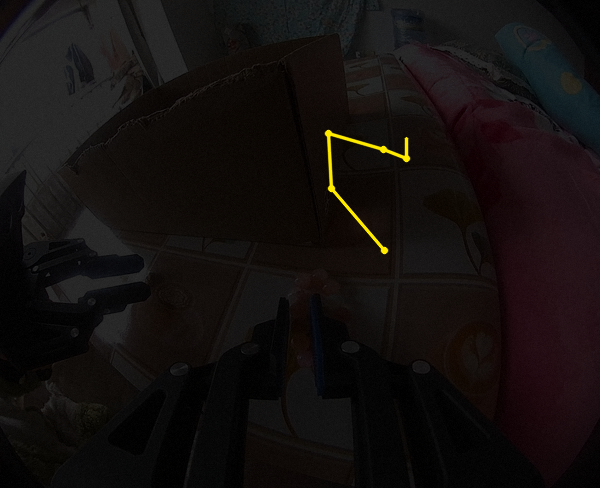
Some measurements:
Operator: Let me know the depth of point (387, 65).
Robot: approx. 35.8 cm
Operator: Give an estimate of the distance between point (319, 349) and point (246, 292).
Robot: approx. 7.6 cm
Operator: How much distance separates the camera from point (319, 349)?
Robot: approx. 8.0 cm
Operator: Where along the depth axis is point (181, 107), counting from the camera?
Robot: approx. 7.9 cm
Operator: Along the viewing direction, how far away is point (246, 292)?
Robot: approx. 14.4 cm
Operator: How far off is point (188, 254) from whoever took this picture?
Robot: approx. 17.4 cm
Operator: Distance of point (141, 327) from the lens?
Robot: approx. 14.3 cm
